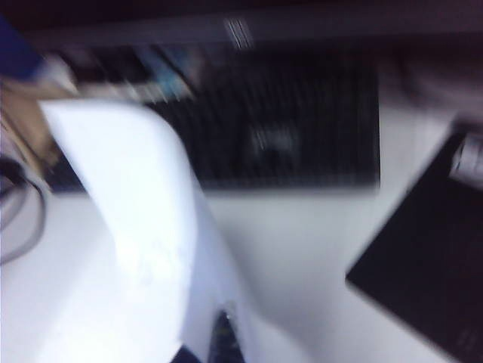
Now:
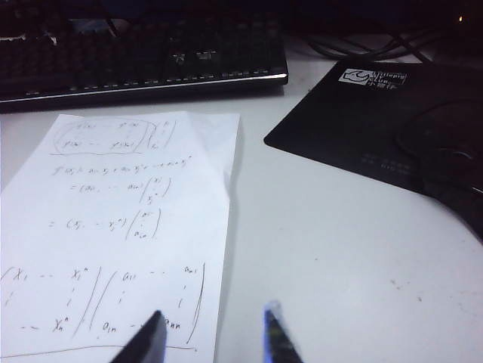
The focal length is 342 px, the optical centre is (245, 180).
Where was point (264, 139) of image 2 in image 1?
[346, 276]
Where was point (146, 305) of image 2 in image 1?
out of view
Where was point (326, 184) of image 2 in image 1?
out of view
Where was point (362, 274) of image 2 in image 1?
out of view
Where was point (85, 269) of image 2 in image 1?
out of view
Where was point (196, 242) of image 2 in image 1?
out of view
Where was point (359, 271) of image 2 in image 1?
out of view
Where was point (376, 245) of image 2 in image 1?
out of view
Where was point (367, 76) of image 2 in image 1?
out of view
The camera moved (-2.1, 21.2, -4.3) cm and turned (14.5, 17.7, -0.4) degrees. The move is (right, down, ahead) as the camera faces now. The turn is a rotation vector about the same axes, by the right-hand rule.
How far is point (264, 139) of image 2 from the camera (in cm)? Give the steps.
Same point in image 1: (346, 276)
Lens distortion: small
Without the rotation = (346, 276) rotated by (-14.5, -17.7, 0.4) degrees = (241, 373)
Disparity in y = 373 - 139 = 234 px
Pixels from centre = 373 - 180 = 193 px
Depth = (focal length × move down - pixels from centre × move ahead) / disparity = (342 × 21.2 - 193 × (-4.3)) / 234 = (7250.4 - (-829.9)) / 234 = 8080.3 / 234 = 34.5 cm
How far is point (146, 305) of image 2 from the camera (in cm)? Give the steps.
Same point in image 1: out of view, so can't triangulate
Depth ≈ 21.9 cm
